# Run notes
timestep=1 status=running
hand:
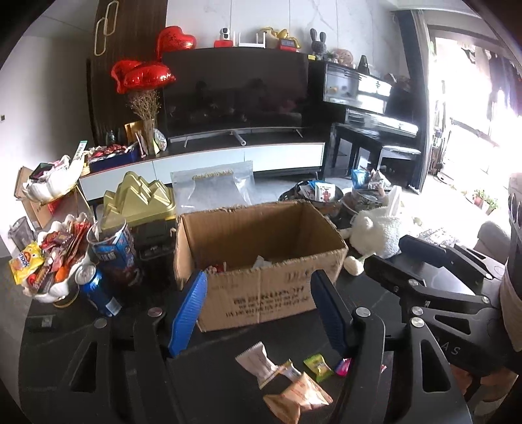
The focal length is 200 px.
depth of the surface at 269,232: 39 cm
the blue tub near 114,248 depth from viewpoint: 30 cm
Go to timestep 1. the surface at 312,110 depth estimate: 153 cm
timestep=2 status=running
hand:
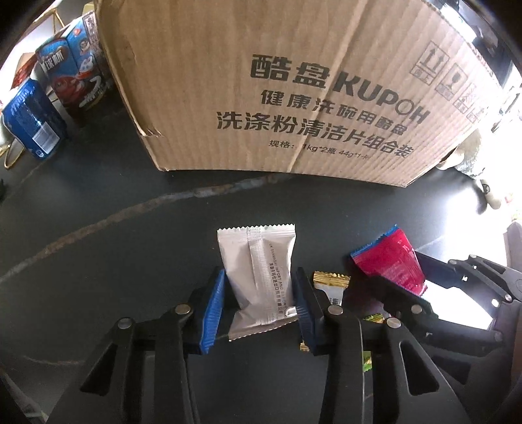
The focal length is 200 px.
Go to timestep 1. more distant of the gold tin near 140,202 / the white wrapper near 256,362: the gold tin
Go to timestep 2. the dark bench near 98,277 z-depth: 11 cm
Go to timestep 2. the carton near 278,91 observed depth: 8 cm
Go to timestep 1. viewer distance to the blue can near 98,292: 25 cm
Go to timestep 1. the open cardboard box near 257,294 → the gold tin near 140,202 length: 34 cm
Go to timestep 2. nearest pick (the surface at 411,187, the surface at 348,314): the surface at 348,314
